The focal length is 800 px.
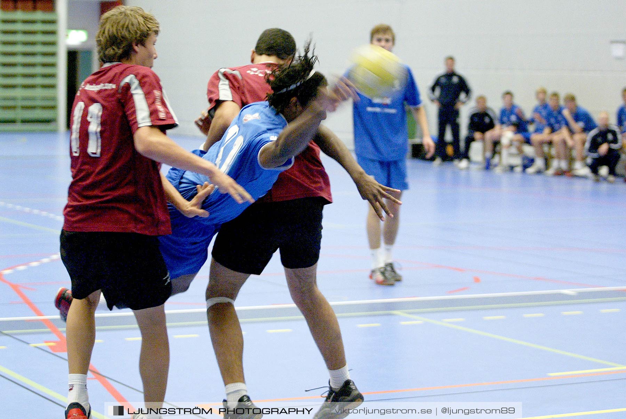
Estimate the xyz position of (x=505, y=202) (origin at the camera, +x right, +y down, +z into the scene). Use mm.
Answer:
(2954, -107, 12352)

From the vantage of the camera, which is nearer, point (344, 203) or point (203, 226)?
point (203, 226)

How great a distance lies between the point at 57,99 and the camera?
28266 mm

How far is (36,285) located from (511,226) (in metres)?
6.00

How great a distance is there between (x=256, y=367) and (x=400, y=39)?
58.9ft

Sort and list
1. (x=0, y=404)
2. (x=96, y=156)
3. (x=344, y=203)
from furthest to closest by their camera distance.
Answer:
(x=344, y=203) → (x=0, y=404) → (x=96, y=156)

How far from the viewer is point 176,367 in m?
4.36

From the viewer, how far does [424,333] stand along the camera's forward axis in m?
5.14

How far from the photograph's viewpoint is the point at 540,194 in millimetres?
13492

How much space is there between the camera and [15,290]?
20.1 ft

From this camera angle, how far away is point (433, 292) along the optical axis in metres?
6.38

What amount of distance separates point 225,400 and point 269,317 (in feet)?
6.95

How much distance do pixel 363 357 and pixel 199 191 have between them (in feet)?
5.63

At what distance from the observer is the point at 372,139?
680 cm

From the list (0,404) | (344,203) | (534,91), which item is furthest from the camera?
(534,91)

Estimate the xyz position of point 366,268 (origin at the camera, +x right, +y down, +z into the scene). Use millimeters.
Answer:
(491, 547, 7395)

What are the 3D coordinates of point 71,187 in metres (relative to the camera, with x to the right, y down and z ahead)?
(-0.97, -0.09, 3.24)

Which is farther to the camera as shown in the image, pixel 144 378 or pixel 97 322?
pixel 97 322

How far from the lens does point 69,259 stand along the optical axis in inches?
129

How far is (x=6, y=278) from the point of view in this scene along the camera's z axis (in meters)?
6.57

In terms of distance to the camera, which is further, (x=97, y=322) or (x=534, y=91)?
(x=534, y=91)

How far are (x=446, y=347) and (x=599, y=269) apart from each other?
3.21 m

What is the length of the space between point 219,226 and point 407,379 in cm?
141
